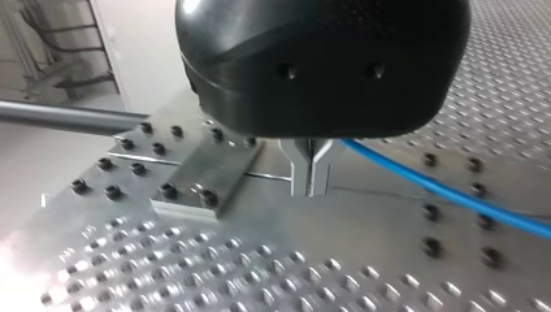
Find the depth of pixel (179, 65).
[1] 84.9 centimetres
[2] 165.2 centimetres
=> [2]
Which is at a greater distance from the camera, pixel (18, 245) or pixel (512, 121)?
[1] pixel (512, 121)
[2] pixel (18, 245)
=> [1]
If I'm looking through this camera, how far away is pixel (190, 98)?
[1] 83.2 centimetres
[2] 340.6 centimetres
[3] 168.4 centimetres
[4] 41.1 centimetres
=> [4]
Please give distance of pixel (122, 176) from pixel (190, 98).
[1] 13.9 centimetres
[2] 60.8 centimetres
[3] 29.1 centimetres
[4] 6.7 centimetres
=> [1]
Find which of pixel (61, 242) and pixel (122, 176) lies farther from the camera.
[1] pixel (61, 242)
[2] pixel (122, 176)
=> [2]
quick q: pixel (536, 191) under 10 centimetres from the cam?
[1] No
[2] Yes
=> [1]
